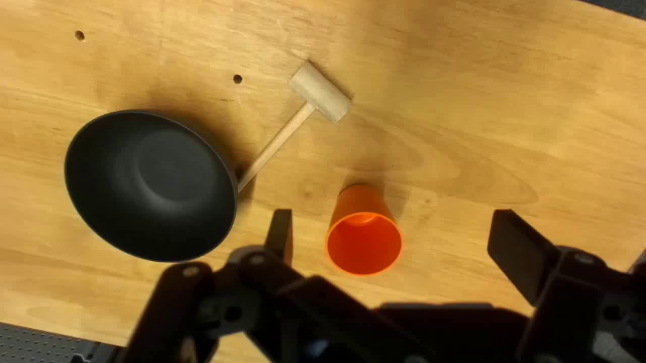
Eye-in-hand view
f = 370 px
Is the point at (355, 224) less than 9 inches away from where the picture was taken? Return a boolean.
False
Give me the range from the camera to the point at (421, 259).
47.5 centimeters.
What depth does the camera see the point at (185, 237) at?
42.8 centimeters.
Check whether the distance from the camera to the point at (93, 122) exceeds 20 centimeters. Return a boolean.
True
